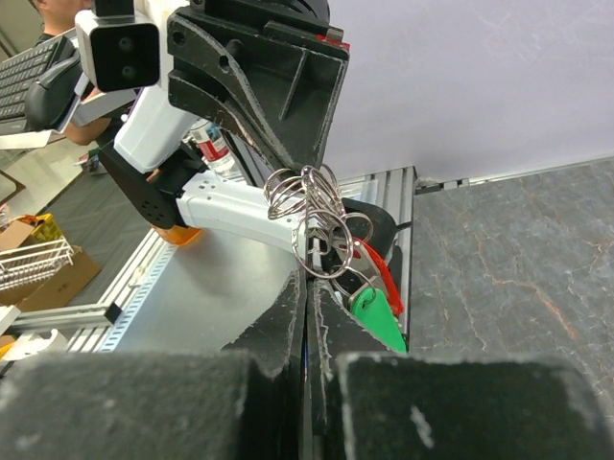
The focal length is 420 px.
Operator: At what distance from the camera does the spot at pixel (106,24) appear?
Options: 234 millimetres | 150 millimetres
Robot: 234 millimetres
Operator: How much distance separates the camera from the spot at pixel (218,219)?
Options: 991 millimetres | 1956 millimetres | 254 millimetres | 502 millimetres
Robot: 502 millimetres
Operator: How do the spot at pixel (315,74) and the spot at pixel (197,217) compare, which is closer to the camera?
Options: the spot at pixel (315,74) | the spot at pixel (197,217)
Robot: the spot at pixel (315,74)
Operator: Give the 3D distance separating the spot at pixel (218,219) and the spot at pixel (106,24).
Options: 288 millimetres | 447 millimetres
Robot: 288 millimetres
